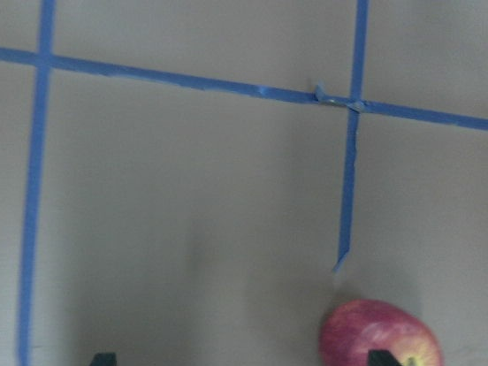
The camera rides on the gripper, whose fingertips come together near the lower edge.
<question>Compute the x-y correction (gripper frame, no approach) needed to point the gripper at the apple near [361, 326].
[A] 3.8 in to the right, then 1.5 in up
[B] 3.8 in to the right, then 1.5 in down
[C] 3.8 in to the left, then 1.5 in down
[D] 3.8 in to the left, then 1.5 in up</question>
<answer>B</answer>
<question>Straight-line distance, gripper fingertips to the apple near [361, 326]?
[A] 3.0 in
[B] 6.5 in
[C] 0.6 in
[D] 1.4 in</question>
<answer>B</answer>
